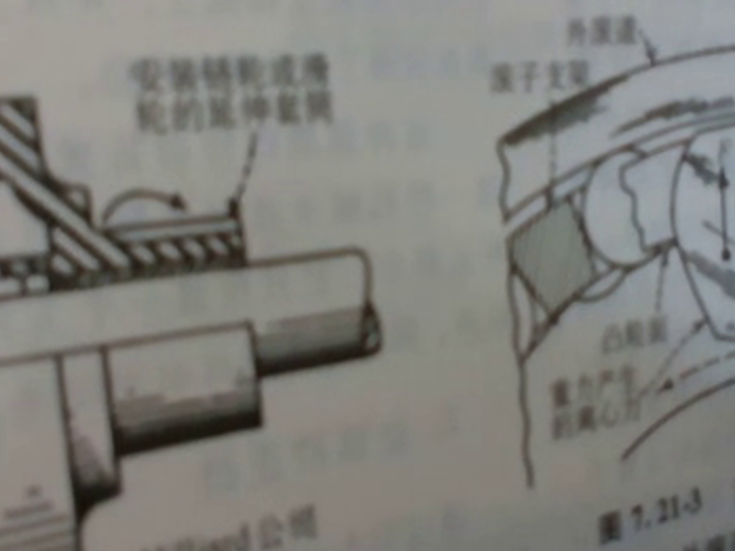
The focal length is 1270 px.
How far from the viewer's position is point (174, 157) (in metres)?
0.110

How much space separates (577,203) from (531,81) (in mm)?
14

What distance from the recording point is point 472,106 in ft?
0.402

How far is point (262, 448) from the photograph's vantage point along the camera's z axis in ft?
0.362

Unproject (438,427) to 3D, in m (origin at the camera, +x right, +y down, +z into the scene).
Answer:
(0.007, 0.014, 0.119)

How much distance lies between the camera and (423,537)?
0.384ft

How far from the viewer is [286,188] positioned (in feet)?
0.371

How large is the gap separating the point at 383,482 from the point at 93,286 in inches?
1.25

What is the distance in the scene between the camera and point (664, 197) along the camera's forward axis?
13.7 cm

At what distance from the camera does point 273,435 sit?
0.111 metres

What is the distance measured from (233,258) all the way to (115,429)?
1.8 cm

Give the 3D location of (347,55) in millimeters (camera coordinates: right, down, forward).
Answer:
(-2, -20, 116)

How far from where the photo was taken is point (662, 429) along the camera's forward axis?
13.2cm

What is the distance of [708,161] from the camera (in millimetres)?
140

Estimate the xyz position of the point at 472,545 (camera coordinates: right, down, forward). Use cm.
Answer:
(1.0, 2.5, 11.9)

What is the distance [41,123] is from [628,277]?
0.204ft

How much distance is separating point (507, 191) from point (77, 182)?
0.043m
